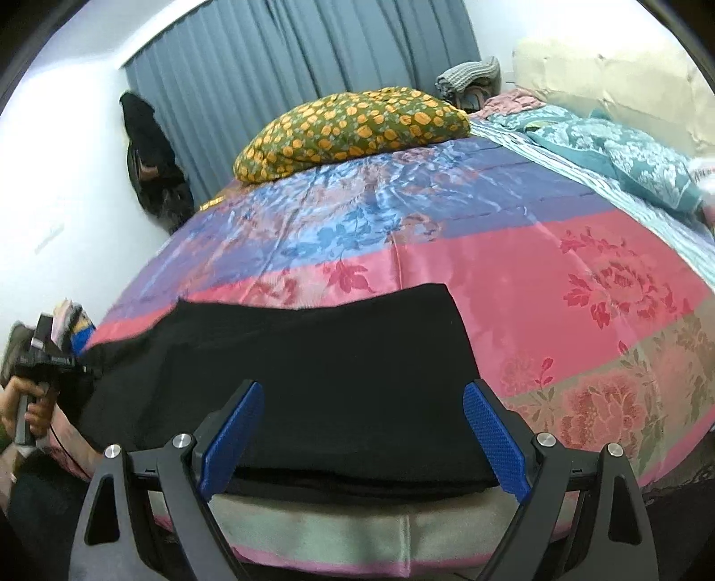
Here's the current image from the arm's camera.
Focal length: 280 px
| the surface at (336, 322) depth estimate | 238mm |
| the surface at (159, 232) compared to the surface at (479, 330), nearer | the surface at (479, 330) |
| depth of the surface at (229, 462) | 69mm |
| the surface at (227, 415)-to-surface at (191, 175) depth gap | 1925mm |
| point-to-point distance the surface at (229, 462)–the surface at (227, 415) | 17mm |
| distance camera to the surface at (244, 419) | 87mm |
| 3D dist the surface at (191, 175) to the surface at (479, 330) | 2776mm |
